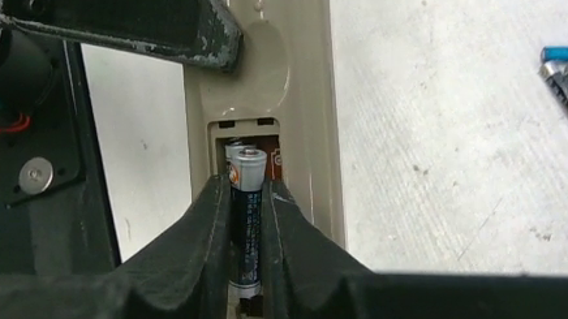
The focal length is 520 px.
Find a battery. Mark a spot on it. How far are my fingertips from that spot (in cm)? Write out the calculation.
Where the fingertips would meet: pixel (246, 191), depth ≈ 14.9 cm
Battery: pixel (249, 162), depth ≈ 14.2 cm
Forward = object depth − fingertip depth = 14.2 − 14.9 = -0.7 cm
Right of the fingertips ≈ 0.1 cm
Down from the fingertips ≈ -0.9 cm
Straight-line distance = √(forward² + right² + down²) = √((-0.7)² + 0.1² + (-0.9)²) = 1.1 cm
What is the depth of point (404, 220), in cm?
32.7
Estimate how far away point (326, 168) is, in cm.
14.6
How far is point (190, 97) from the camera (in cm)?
15.9
